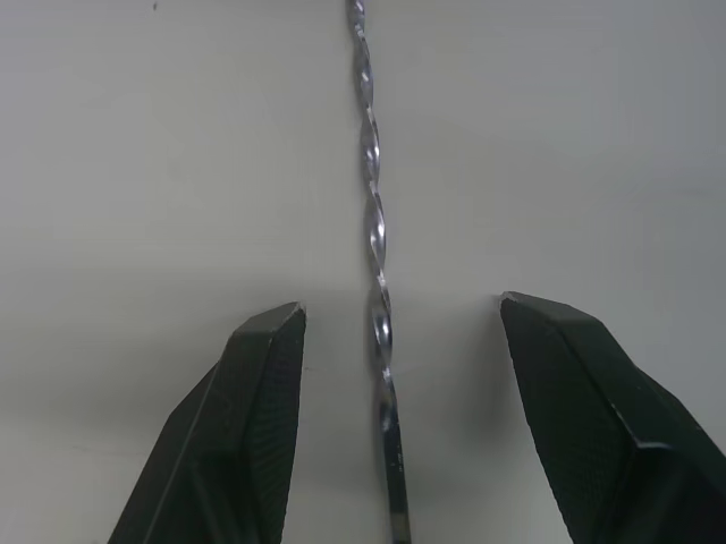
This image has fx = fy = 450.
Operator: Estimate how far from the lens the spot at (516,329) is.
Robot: 0.085 m.
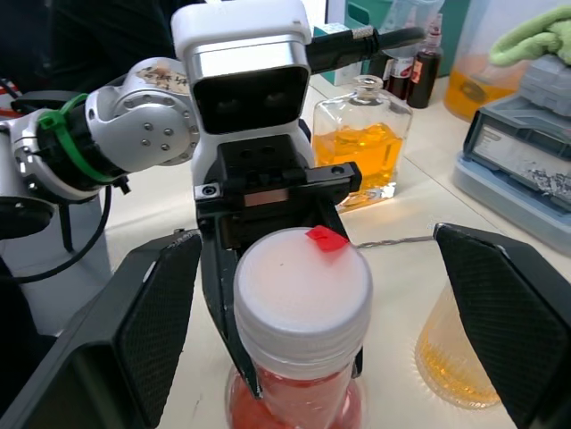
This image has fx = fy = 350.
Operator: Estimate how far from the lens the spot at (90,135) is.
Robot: 0.216 m.
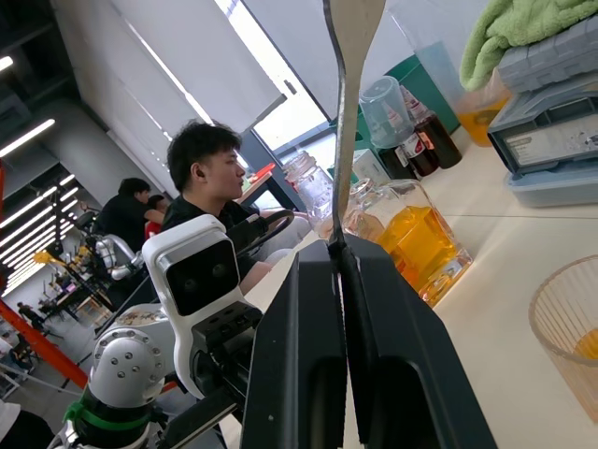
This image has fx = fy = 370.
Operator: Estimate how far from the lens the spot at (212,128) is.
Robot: 1.118 m.
